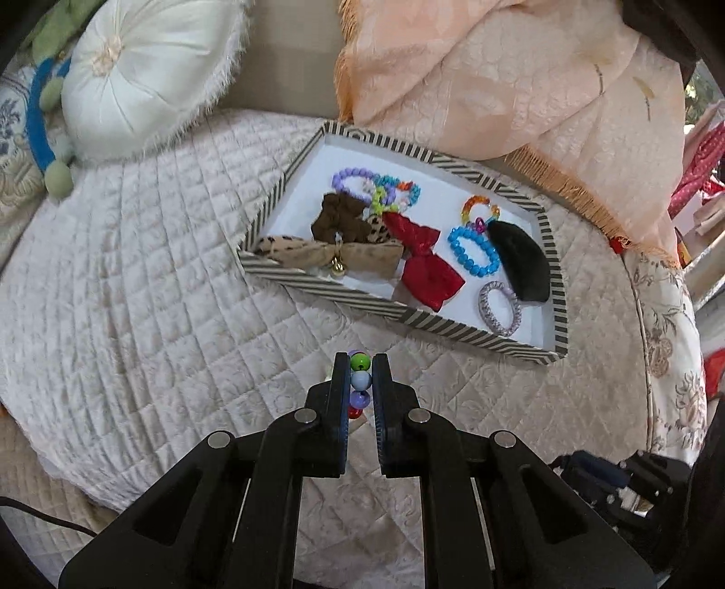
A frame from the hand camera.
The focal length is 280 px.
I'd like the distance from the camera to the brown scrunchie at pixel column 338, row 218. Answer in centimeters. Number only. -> 25.8
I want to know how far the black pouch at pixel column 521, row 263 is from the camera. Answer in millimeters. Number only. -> 276
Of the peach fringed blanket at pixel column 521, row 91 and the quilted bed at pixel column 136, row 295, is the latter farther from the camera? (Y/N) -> N
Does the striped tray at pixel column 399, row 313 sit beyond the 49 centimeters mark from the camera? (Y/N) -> N
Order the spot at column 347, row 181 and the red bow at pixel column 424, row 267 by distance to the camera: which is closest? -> red bow at pixel column 424, row 267
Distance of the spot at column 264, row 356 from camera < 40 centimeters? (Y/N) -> Y
